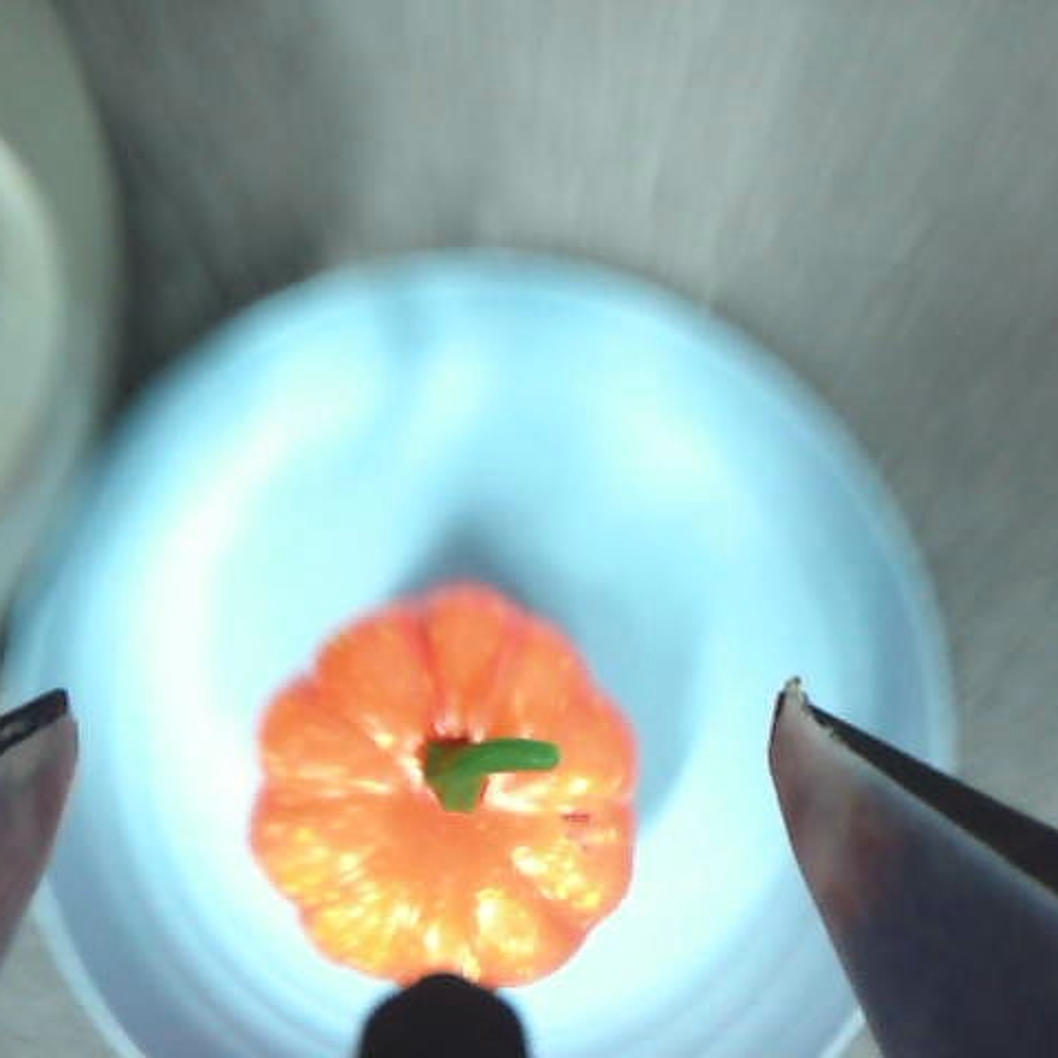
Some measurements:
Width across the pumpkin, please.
70 mm
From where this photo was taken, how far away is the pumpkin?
183 mm
